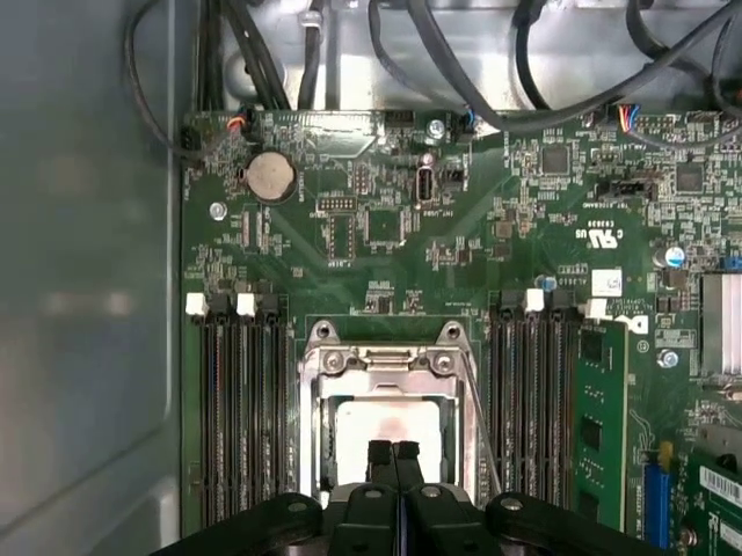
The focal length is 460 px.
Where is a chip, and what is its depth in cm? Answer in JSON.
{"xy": [554, 155], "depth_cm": 19.8}
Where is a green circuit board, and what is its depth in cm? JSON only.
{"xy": [573, 209], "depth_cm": 19.8}
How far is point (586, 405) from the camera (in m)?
0.183
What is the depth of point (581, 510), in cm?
18.4
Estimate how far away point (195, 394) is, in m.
0.200
